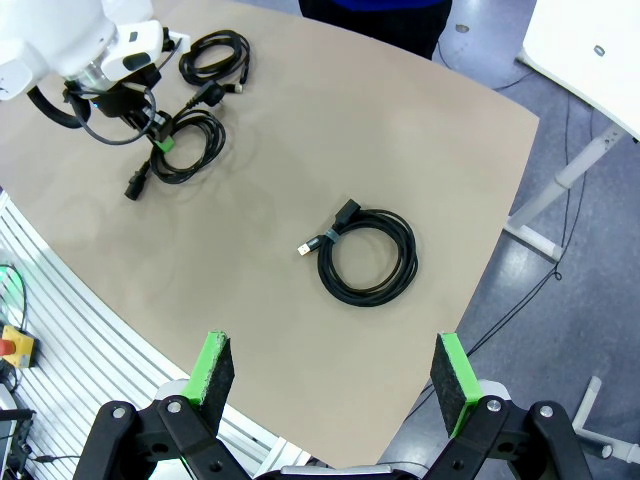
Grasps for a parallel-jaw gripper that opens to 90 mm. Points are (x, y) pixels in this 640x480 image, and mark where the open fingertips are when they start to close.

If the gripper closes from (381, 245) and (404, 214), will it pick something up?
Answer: Yes

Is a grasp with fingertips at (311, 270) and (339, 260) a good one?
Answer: Yes

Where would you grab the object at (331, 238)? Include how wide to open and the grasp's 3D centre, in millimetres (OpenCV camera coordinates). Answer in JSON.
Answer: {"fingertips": [[386, 260], [423, 265]], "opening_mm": 48, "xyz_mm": [104, 18, 443]}

